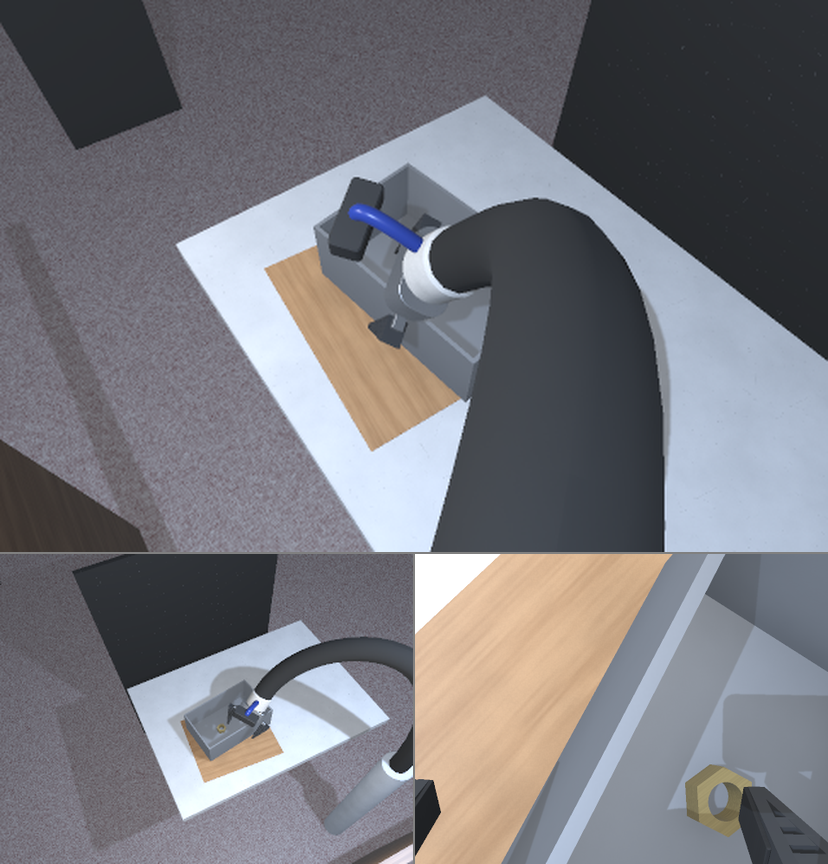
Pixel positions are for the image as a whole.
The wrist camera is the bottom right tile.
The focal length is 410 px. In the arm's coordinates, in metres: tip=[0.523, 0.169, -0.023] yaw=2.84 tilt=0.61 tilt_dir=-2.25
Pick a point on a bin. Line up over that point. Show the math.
Bin: at (734, 702)
Going straight down, the gripper lands at: (560, 770)
Offset right in the picture ≈ 0.082 m
Offset up in the picture ≈ 0.033 m
Picture right, in the arm's axes = (cos(yaw), sin(yaw)) = (cos(2.84), sin(2.84)) = (-0.955, 0.297)
Picture up, in the arm's axes = (-sin(yaw), cos(yaw)) = (-0.297, -0.955)
Move = offset right × picture right + offset up × picture up = 0.082 × (-0.955, 0.297) + 0.033 × (-0.297, -0.955) = (-0.088, -0.007) m
New position = tip + move = (0.523, 0.169) + (-0.088, -0.007) = (0.435, 0.162) m
Length of the move = √((-0.088)² + (-0.007)²) = 0.088 m
Lined up to begin with (within 0.02 m)? 0.088 ≥ 0.02, so no
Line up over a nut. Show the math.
Nut: at (701, 791)
Going straight down, the gripper lands at: (560, 770)
Offset right in the picture ≈ 0.059 m
Offset up in the picture ≈ -0.007 m
Picture right, in the arm's axes = (cos(yaw), sin(yaw)) = (cos(2.84), sin(2.84)) = (-0.955, 0.297)
Picture up, in the arm's axes = (-sin(yaw), cos(yaw)) = (-0.297, -0.955)
Move = offset right × picture right + offset up × picture up = 0.059 × (-0.955, 0.297) + (-0.007) × (-0.297, -0.955) = (-0.054, 0.024) m
New position = tip + move = (0.523, 0.169) + (-0.054, 0.024) = (0.469, 0.193) m
Length of the move = √((-0.054)² + 0.024²) = 0.059 m
Lined up to begin with (within 0.02 m)? 0.059 ≥ 0.02, so no
